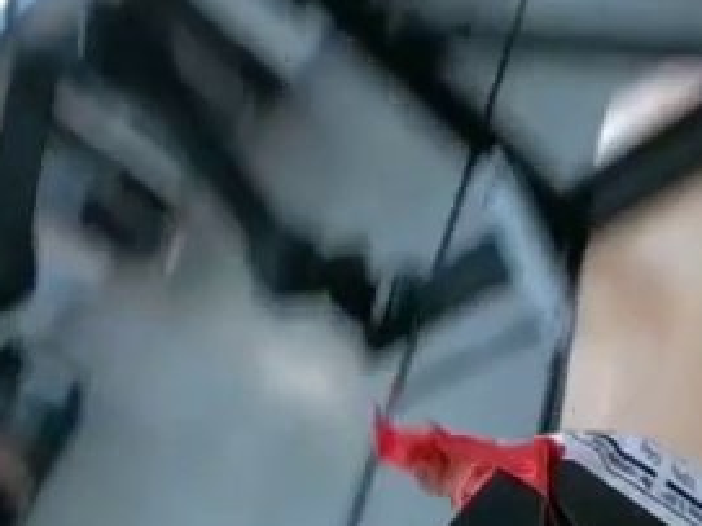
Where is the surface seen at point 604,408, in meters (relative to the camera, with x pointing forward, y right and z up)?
(0.533, 0.168, -0.096)

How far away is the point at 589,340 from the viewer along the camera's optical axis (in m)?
0.597

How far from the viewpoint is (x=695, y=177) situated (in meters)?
0.618

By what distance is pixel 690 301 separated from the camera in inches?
20.87

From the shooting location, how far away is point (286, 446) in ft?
10.901

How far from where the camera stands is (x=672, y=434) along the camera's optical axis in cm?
46.7

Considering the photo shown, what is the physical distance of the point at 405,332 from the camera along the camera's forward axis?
33.20 inches

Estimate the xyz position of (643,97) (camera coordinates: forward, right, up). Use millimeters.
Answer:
(753, 267, 151)

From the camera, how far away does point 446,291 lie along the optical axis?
81.9 centimetres

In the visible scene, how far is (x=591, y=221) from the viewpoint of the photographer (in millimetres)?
680

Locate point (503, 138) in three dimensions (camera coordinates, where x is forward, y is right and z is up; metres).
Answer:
(0.651, 0.120, 0.095)

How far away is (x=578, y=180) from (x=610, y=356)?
0.198m

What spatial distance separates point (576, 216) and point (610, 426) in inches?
8.73

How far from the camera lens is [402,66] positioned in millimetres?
626

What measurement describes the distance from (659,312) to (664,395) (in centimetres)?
7.6
